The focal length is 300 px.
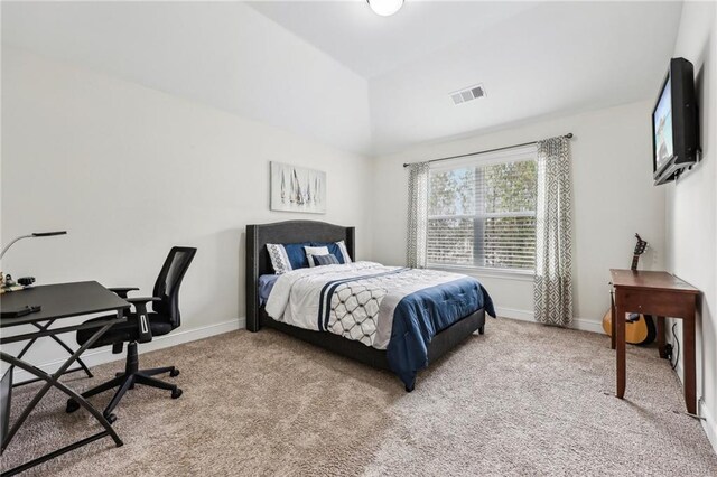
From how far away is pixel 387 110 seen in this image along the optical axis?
4305 mm

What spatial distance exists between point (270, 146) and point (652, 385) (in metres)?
4.31

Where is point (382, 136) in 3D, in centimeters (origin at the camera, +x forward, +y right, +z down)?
(479, 38, -163)

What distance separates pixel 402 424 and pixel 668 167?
246cm

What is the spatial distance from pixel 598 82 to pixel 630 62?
0.27m

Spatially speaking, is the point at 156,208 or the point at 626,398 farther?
the point at 156,208

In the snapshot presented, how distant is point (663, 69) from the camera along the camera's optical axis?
2861 mm

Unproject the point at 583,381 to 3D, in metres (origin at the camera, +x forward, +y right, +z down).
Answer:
(2.25, 1.68, 1.07)

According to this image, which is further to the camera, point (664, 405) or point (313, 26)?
point (313, 26)

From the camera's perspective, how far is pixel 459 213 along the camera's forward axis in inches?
177

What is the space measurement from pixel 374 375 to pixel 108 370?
2.18m

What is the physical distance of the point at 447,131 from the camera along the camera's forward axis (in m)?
4.30

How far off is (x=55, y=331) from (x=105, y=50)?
2.44 metres

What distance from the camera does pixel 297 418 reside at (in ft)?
5.91

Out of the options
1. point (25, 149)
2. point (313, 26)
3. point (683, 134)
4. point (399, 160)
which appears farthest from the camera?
point (399, 160)

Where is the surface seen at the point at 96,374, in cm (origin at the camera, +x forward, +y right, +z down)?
(240, -207, 108)

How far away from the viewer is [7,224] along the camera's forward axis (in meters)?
2.20

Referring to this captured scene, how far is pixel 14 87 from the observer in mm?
2238

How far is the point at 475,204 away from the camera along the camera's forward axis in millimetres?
4332

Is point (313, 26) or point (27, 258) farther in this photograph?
point (313, 26)

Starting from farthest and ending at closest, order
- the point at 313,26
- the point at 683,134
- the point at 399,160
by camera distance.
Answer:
the point at 399,160, the point at 313,26, the point at 683,134

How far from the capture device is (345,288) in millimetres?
2639

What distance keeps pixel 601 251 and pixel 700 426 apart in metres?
2.07
